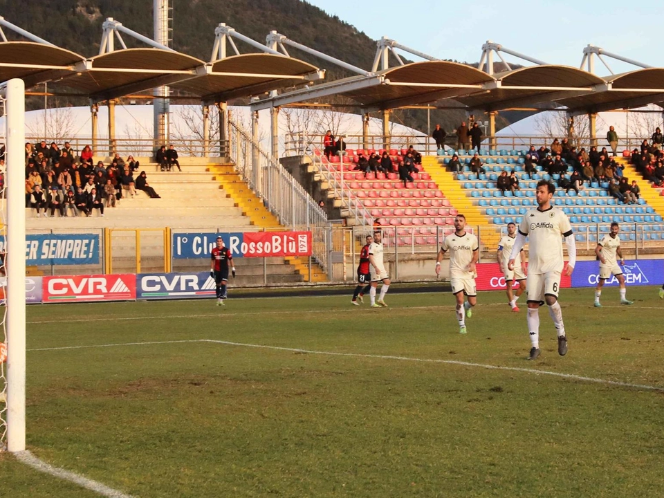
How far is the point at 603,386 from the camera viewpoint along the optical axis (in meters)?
10.9

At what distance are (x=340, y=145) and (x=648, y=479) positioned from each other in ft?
116

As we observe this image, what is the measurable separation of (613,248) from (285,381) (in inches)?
690

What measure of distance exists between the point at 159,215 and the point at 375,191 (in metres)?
8.97

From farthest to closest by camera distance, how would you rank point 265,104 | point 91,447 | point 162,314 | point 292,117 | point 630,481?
point 292,117, point 265,104, point 162,314, point 91,447, point 630,481

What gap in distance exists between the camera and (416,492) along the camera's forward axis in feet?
21.8

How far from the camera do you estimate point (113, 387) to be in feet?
38.1

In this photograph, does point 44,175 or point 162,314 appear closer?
point 162,314

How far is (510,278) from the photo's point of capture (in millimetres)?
24042

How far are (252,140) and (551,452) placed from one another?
36.2 meters

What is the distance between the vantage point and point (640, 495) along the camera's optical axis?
21.3 ft

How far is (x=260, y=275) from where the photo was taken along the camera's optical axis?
35741mm

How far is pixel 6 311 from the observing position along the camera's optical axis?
8.36 metres

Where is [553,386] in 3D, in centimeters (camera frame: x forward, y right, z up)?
(1089, 237, -147)

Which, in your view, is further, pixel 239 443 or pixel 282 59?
pixel 282 59

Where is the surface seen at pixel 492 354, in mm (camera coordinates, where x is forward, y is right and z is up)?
(14255, 2243, -1479)

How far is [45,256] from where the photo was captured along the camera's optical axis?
31762 millimetres

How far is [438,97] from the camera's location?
45032 millimetres

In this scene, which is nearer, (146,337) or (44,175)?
(146,337)

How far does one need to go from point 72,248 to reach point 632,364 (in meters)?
22.9

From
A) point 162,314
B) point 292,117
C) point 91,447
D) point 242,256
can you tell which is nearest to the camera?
point 91,447

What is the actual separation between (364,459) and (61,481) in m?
2.22

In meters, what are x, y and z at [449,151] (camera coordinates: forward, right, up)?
(47.60, 5.52, 4.56)
